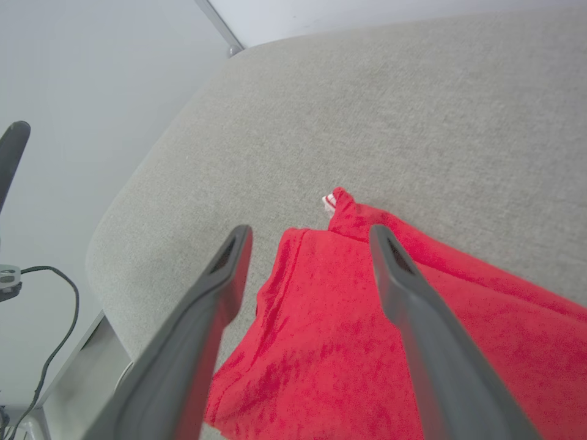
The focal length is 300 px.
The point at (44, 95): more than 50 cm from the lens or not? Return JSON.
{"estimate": true}
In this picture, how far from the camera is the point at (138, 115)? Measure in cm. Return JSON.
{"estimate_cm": 81.9}
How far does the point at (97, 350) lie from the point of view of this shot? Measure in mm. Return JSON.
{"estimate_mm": 952}
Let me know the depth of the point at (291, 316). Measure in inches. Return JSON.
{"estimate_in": 7.1}
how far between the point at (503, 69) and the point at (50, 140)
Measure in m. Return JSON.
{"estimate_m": 0.893}
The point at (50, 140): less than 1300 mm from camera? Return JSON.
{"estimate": true}
